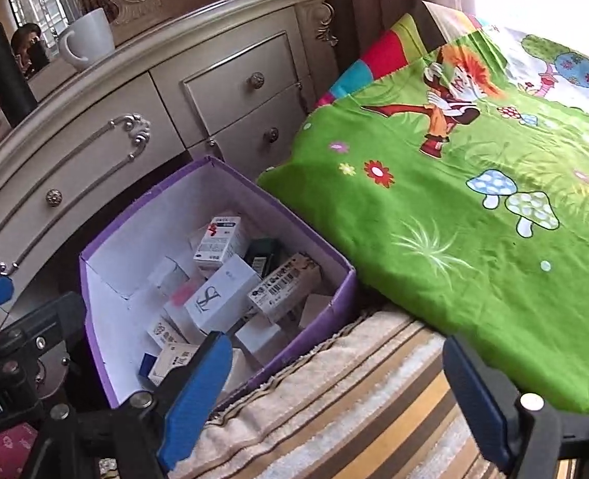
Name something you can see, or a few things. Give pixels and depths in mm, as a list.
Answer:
- box (115,340): 326 mm
- striped towel (333,465): 112 mm
- green bedspread (540,247): 210 mm

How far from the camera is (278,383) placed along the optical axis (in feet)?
0.587

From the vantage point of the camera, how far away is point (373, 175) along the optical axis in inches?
11.63

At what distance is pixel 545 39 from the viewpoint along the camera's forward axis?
399 millimetres

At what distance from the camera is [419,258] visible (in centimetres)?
23.6

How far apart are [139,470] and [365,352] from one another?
0.153 m

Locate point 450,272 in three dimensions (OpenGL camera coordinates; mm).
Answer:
(118, -25, -222)

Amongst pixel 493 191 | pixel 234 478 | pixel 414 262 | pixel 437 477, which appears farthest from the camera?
pixel 493 191

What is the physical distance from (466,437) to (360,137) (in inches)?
11.49

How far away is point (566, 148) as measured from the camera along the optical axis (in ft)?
0.914

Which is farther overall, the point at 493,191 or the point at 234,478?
the point at 493,191

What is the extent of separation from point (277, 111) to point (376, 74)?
0.736 ft

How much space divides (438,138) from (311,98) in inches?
13.03

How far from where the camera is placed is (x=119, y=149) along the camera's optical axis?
1.389 ft

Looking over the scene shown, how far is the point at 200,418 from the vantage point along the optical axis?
0.271 feet

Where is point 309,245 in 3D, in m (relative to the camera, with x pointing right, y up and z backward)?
(0.014, -0.006, -0.306)

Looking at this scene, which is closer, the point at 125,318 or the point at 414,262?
the point at 414,262

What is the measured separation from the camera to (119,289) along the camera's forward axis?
1.422 feet
